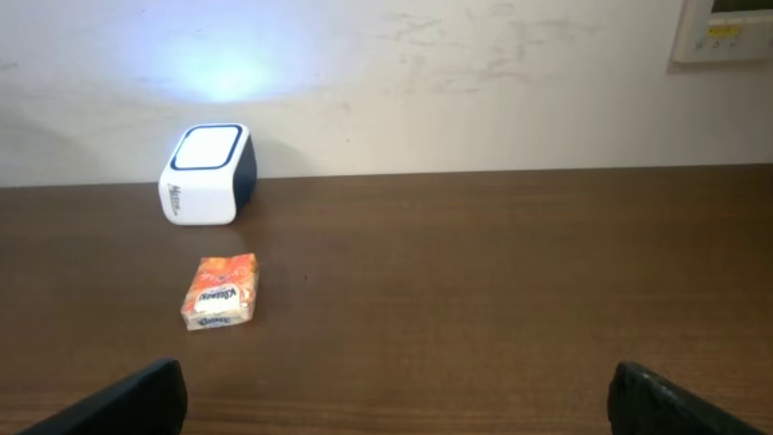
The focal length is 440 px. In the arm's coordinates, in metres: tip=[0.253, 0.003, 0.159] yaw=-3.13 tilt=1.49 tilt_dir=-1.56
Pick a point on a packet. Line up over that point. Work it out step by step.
Packet: pixel (221, 293)
Going straight down, the gripper lands: below the image
Gap right in the image ≈ -0.153 m
Gap up in the image ≈ 0.222 m
Image right, in the arm's axes = (cos(yaw), sin(yaw)) = (cos(-3.13), sin(-3.13)) = (-1.000, -0.012)
Image up, in the arm's axes = (-sin(yaw), cos(yaw)) = (0.012, -1.000)
Move = gap right * image right + gap up * image up = -0.153 * (-1.000, -0.012) + 0.222 * (0.012, -1.000) = (0.156, -0.220) m
Goal = tip + move = (0.253, 0.003) + (0.156, -0.220) = (0.409, -0.217) m
Length of the move = sqrt(0.156^2 + (-0.220)^2) = 0.270 m
Lined up already (within 0.02 m)? 0.270 >= 0.02, so no
